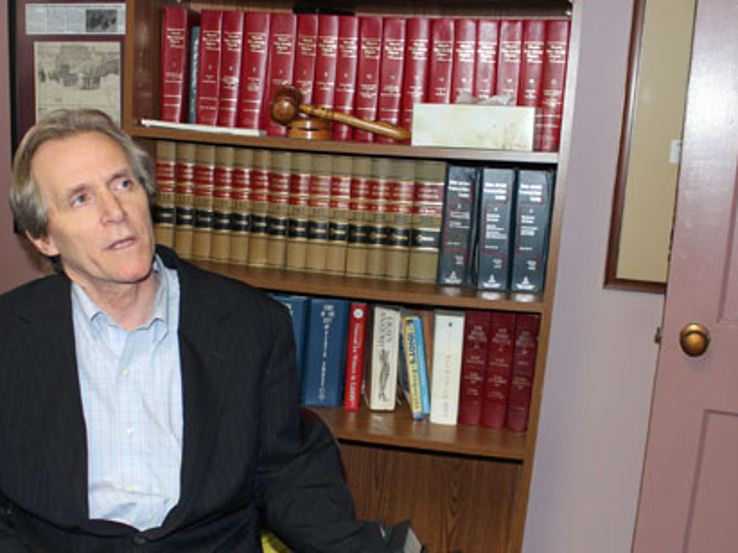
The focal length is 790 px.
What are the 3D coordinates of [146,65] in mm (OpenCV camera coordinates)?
(-546, -516, 1932)

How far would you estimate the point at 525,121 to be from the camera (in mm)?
1768

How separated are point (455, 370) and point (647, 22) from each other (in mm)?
1006

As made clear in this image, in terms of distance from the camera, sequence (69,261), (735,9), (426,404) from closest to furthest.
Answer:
(69,261) < (735,9) < (426,404)

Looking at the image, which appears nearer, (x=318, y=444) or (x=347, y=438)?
(x=318, y=444)

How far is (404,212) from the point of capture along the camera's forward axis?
1.94 metres

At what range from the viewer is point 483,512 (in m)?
2.23

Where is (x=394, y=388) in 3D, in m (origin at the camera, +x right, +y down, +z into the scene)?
(0.06, 0.29, 2.02)

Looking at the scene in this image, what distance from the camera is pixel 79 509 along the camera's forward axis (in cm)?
127

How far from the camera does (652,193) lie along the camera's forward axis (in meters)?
2.13

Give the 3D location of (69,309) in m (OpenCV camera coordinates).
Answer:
(-0.53, 0.06, 1.37)

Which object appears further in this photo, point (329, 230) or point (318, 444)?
point (329, 230)

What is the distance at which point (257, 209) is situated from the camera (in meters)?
2.00

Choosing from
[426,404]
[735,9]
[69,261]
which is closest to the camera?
[69,261]

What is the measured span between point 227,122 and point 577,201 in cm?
96

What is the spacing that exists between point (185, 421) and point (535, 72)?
1122 millimetres

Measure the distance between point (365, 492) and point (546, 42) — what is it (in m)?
1.31

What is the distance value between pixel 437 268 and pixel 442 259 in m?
0.03

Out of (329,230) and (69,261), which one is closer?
(69,261)

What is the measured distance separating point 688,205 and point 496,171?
16.7 inches

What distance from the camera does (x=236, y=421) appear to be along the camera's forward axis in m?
1.37

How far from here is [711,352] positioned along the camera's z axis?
5.91 ft

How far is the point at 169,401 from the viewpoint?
1.35 m
